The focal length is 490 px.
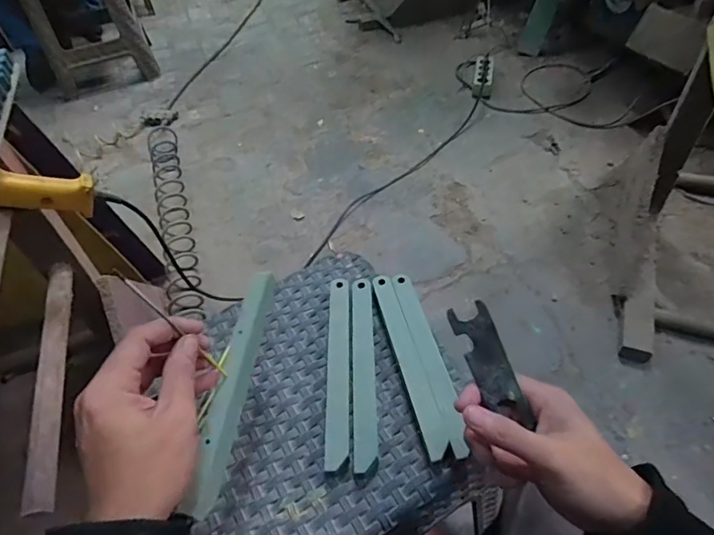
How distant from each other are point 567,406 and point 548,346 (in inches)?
29.27

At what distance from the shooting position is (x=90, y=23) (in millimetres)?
2271

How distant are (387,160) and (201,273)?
626 mm

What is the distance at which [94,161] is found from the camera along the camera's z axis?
1.64m

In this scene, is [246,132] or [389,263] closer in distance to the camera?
[389,263]

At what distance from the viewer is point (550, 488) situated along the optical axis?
0.31m

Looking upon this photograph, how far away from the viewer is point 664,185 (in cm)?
105.7

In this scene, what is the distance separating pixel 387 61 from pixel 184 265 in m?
1.15

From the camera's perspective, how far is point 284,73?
191.7 cm

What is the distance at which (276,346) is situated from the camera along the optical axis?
506 mm

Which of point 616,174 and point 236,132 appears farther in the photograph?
point 236,132

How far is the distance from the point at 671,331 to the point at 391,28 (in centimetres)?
158.6

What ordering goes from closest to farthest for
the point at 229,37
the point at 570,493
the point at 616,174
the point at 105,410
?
1. the point at 105,410
2. the point at 570,493
3. the point at 616,174
4. the point at 229,37

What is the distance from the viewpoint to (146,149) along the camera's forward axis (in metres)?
1.65

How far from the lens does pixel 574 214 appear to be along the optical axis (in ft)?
4.09

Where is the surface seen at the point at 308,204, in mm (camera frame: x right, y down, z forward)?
(-138, -179, 1391)

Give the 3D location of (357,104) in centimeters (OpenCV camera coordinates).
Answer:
(0.1, -56.7, 169.9)

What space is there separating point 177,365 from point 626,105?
162.2 cm

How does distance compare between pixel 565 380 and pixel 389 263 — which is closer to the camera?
pixel 565 380

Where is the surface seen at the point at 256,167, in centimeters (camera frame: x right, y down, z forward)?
(-31.2, -30.9, 151.6)

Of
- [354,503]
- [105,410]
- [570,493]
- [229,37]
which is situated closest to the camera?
[105,410]

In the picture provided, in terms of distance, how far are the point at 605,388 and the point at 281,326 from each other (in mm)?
730

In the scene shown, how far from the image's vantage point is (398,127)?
1.56m
